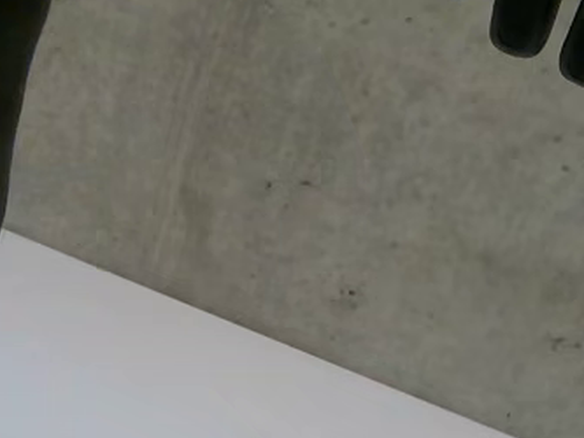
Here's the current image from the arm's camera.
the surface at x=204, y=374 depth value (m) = 0.62
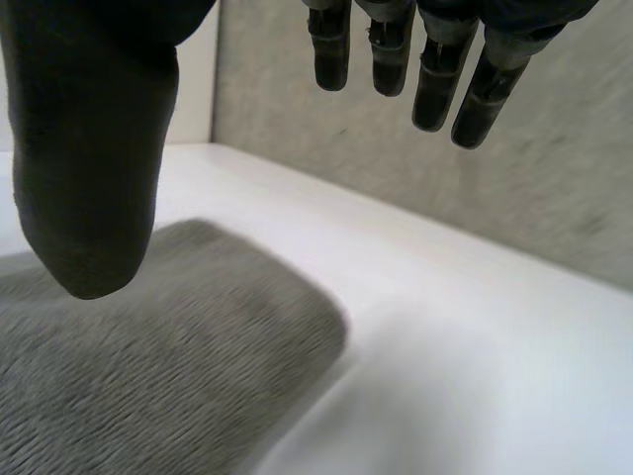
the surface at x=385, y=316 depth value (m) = 0.38
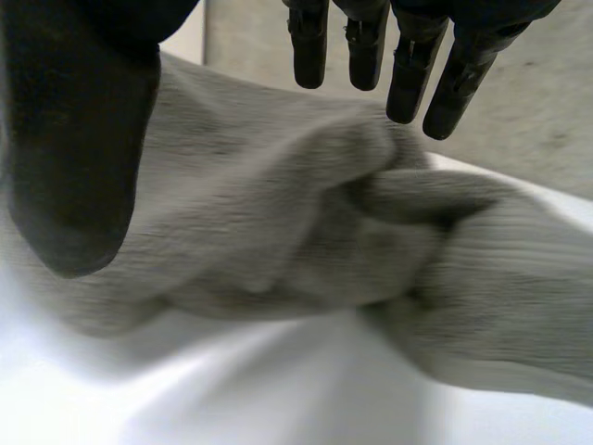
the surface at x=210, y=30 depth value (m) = 0.89
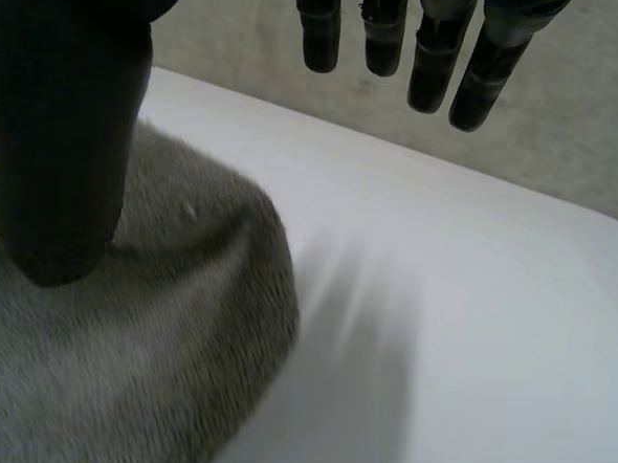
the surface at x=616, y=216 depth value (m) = 0.63
